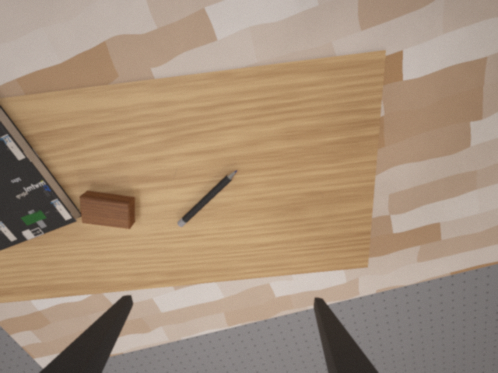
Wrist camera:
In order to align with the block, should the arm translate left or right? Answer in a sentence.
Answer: To grasp the block, the jaws have to slide left.
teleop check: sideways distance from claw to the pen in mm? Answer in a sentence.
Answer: To be in line with the pen, the fingertips should slide 41 mm left.
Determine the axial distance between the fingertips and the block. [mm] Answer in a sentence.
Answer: Counting only the direction the gripper points, the block is ahead of the jaw tips by 174 mm.
